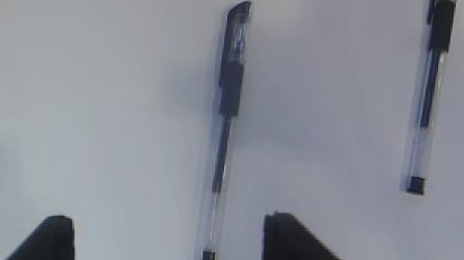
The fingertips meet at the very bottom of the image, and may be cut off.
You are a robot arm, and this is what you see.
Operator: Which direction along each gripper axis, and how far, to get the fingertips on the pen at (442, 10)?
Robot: Move the gripper 6.3 in right, 0.4 in up and 8.7 in forward.
